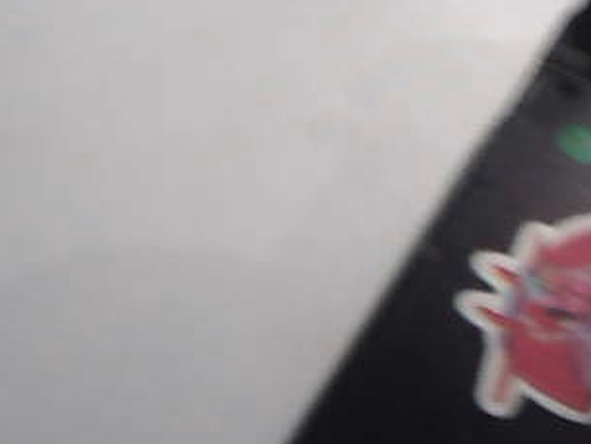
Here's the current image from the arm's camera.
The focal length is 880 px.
Let me know the depth of the red-and-white sticker seen at 572,315. Answer in cm.
16.2 centimeters

What is the distance between the camera and the spot at pixel 411,189? Answer in cm.
19.5 centimeters

Depth-wise, how much farther is the spot at pixel 382,142 than the spot at pixel 287,340? Answer in cm.
3.2 centimeters

